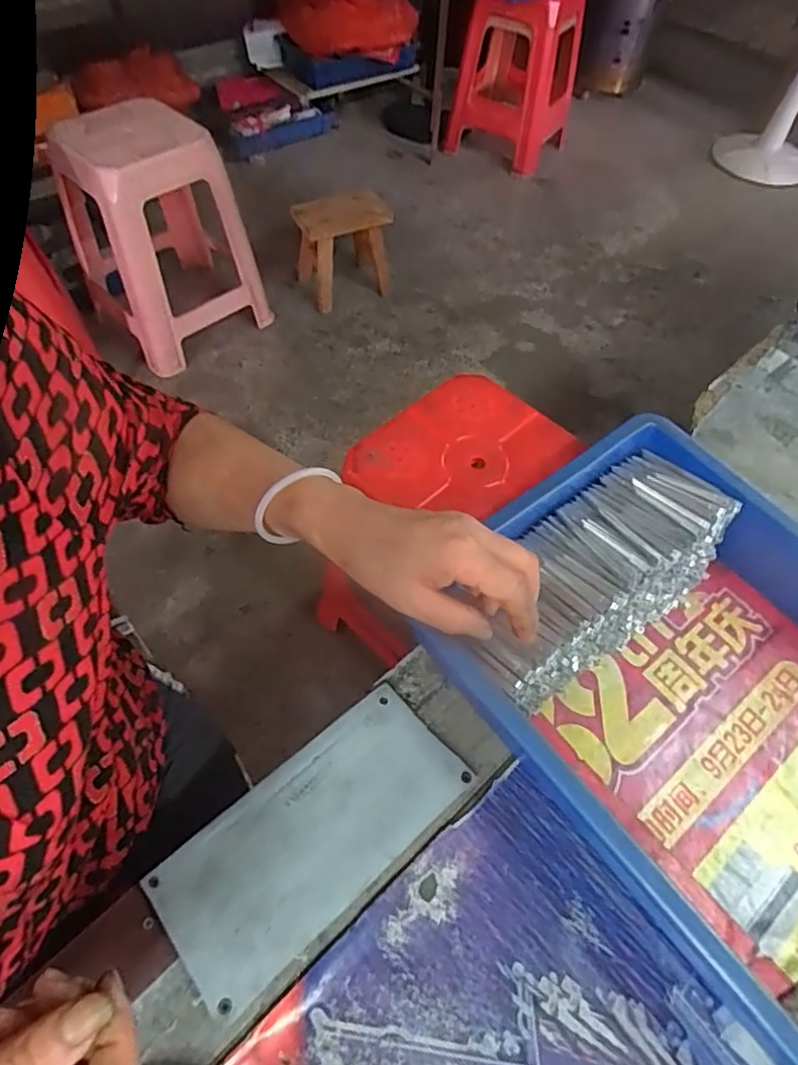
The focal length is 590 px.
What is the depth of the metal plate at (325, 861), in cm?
38.8
